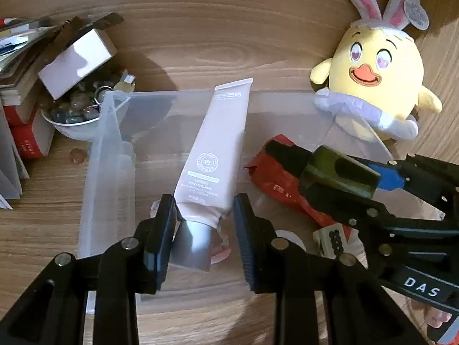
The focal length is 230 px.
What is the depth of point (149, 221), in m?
0.096
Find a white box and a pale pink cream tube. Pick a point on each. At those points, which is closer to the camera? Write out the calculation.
White box: at (91, 50), depth ≈ 17.5 cm
Pale pink cream tube: at (204, 192), depth ≈ 11.7 cm
Depths: 11.7 < 17.5
Closer to the camera: pale pink cream tube
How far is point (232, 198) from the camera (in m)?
0.118
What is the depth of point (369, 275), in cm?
5.2
